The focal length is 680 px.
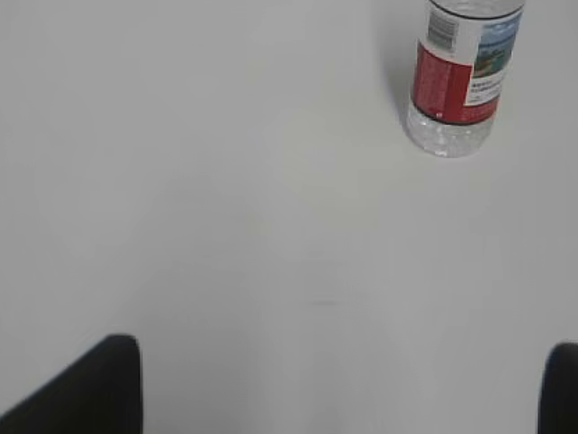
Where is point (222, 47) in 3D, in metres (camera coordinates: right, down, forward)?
(-0.058, -0.149, 0.600)

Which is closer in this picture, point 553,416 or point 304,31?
point 553,416

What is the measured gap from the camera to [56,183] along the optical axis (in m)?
0.494

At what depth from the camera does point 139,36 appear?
61.3cm

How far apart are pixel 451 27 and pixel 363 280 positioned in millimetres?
167

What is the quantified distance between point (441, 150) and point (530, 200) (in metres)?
0.073

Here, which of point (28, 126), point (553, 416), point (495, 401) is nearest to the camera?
point (553, 416)

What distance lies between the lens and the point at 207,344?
0.404 m

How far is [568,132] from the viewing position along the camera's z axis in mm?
511

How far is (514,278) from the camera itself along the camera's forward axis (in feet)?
1.392

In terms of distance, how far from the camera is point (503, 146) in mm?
505

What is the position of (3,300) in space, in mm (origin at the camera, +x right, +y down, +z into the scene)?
(-172, 50, 430)

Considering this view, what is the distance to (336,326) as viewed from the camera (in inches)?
16.06

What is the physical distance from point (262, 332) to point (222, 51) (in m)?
0.286

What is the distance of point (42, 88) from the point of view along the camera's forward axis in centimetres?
56.8

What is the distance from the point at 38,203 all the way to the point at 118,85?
0.134m

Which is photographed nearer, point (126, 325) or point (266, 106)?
point (126, 325)
